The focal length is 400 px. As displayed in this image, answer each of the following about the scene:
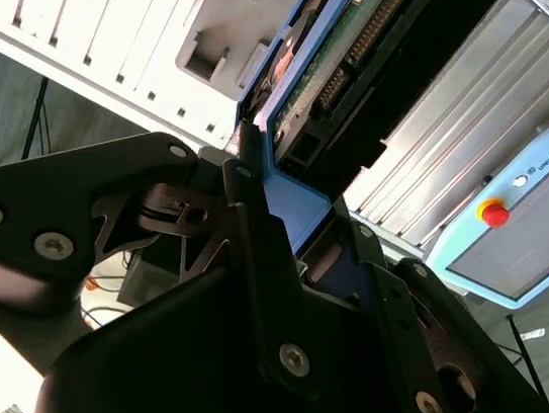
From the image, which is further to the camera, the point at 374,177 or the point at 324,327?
the point at 374,177

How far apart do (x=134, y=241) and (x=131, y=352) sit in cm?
4.5

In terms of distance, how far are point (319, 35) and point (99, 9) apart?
14.49 inches

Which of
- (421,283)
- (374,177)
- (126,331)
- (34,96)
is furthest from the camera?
(34,96)

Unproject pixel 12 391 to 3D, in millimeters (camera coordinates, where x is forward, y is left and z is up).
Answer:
(65, 44, -31)

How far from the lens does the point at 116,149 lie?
0.10 metres

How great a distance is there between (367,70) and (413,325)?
0.233ft

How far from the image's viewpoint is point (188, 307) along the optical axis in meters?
0.07

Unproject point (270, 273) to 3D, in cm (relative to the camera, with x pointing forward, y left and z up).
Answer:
(8.1, 0.1, -1.4)

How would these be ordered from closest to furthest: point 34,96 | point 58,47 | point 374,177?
1. point 58,47
2. point 374,177
3. point 34,96

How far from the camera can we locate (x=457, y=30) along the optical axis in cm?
11.0

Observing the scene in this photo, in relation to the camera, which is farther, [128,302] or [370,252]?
[128,302]

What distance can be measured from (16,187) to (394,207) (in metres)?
0.55

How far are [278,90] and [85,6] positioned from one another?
358 millimetres

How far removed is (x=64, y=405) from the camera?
0.169 ft

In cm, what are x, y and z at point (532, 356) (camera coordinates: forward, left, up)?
(215.9, -134.6, -78.4)

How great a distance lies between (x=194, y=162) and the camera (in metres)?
0.11

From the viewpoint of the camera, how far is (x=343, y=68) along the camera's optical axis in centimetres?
11.9

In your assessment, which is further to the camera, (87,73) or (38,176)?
(87,73)

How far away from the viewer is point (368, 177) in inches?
21.39

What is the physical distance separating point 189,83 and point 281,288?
0.42 meters

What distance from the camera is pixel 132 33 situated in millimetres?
426

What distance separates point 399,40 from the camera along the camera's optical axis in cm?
11.2
